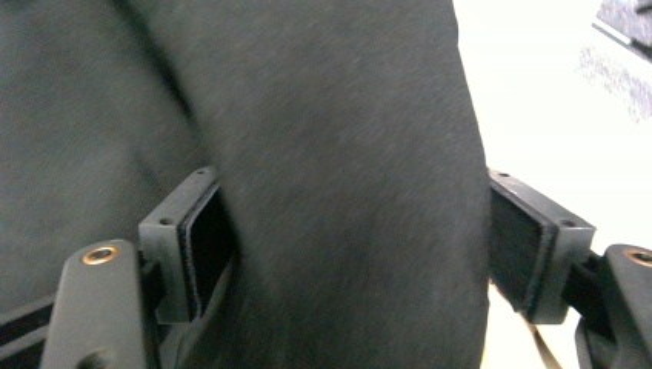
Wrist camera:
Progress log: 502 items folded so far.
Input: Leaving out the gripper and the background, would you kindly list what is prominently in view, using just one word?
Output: Fabric
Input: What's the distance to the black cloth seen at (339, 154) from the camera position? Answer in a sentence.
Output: It's roughly 8.7 centimeters from the lens.
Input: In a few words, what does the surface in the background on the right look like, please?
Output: Bright white and plain
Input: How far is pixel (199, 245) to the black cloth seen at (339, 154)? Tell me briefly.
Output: Somewhere around 4.1 centimeters.
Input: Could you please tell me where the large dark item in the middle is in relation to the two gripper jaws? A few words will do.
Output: Between the jaws
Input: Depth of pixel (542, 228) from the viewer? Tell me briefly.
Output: Maybe 7.6 centimeters.
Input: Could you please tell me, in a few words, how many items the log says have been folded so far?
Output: 502 items
